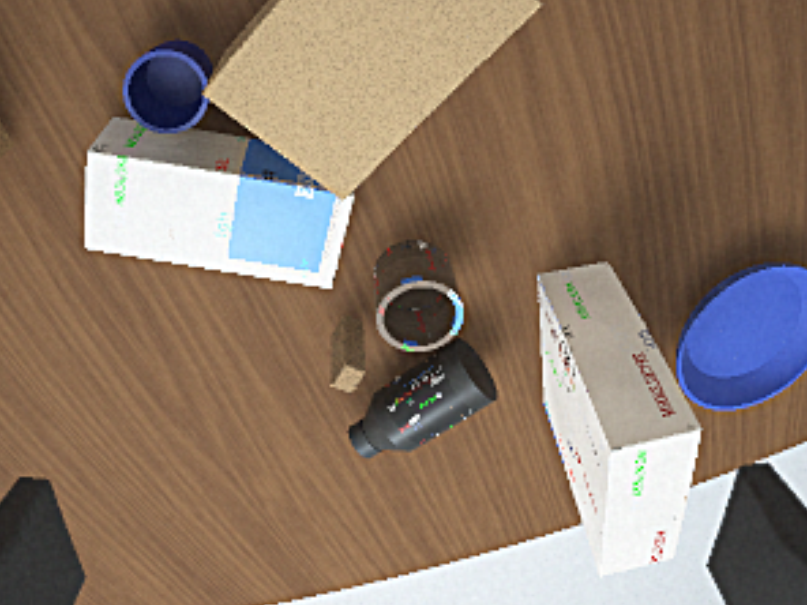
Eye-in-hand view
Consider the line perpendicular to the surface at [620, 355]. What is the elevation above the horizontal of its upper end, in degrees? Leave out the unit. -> 0
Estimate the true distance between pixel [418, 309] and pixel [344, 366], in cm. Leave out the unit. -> 7.2
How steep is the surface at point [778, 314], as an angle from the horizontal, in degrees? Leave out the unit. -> 0
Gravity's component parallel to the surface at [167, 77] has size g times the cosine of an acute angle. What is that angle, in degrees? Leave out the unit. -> 90
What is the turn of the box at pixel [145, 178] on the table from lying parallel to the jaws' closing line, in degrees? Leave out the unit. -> 15
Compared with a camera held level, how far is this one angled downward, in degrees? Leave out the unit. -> 55
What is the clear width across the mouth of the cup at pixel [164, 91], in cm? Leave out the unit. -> 4.4
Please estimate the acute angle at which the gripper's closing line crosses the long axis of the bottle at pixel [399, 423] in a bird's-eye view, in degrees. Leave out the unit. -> 38
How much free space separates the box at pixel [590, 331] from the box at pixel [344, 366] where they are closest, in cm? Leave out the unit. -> 13.1
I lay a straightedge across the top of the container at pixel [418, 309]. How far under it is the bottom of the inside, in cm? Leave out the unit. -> 4.4
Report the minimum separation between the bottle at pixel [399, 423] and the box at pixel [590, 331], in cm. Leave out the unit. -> 4.2
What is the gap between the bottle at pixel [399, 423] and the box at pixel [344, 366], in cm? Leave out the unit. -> 3.8
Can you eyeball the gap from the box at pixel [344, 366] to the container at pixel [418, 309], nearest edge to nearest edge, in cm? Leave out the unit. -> 2.5
